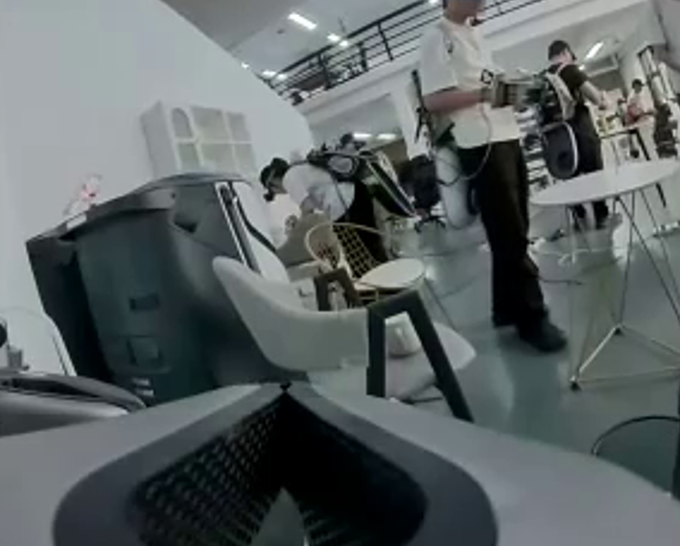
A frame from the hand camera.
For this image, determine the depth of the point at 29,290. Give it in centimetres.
~90.9 centimetres.

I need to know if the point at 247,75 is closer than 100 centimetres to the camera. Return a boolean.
False

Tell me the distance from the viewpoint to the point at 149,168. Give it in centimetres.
~229.6 centimetres.

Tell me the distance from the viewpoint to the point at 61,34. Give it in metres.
~1.637 metres.

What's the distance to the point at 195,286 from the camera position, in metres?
~0.990 metres.

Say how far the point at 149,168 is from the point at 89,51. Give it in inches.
~38.6 inches.

